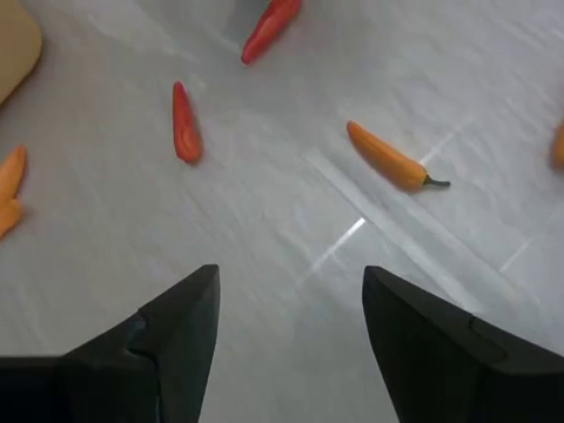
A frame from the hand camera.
- depth reading for pixel column 175, row 357: 7 centimetres.
- pixel column 470, row 80 depth from viewpoint: 20 centimetres.
- direct distance pixel column 125, row 335–pixel column 128, row 201: 20 centimetres.
- pixel column 106, row 243 z-depth: 24 centimetres.
